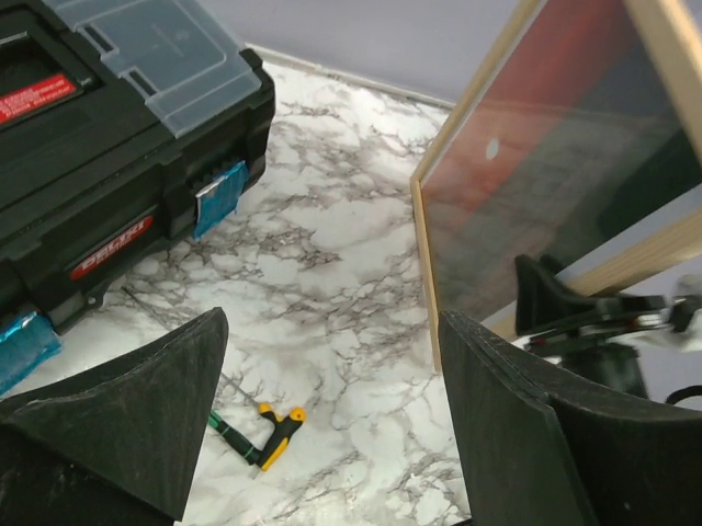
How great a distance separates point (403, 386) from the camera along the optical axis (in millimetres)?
609

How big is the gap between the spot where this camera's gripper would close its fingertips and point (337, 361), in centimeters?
43.5

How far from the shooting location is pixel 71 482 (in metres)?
0.07

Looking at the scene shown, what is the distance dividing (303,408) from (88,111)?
0.39m

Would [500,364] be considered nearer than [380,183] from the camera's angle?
Yes

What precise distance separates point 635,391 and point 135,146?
419 mm

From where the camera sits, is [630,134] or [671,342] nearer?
[671,342]

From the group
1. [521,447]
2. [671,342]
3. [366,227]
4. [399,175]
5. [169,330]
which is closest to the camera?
[521,447]

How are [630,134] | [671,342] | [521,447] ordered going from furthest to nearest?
[630,134], [671,342], [521,447]

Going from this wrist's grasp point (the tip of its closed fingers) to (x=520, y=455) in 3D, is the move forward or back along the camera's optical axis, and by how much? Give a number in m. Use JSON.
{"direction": "back", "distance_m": 0.067}

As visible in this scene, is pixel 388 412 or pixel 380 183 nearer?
pixel 388 412

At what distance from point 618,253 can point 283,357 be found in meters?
0.38

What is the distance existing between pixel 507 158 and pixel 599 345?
24.7 cm

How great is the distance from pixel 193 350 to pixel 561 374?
91mm

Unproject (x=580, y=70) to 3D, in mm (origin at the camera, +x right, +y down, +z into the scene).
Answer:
(208, -181, 390)

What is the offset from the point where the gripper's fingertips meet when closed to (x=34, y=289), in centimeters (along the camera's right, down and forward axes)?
(-21.4, -0.4, 14.4)

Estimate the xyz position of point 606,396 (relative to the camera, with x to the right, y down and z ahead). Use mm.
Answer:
(45, 23, 76)

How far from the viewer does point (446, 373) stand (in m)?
0.14

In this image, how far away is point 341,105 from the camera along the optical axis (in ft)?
2.37

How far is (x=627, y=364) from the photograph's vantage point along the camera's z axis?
32.6cm

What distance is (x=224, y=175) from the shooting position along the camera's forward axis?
0.41 meters

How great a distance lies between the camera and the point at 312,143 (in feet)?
2.19

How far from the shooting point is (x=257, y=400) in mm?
506

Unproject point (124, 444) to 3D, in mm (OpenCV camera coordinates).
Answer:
(-43, 33, 80)

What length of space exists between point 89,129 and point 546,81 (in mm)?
417

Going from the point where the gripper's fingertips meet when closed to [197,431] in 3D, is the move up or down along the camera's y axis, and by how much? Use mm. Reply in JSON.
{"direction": "down", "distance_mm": 27}

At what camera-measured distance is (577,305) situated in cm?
33.4
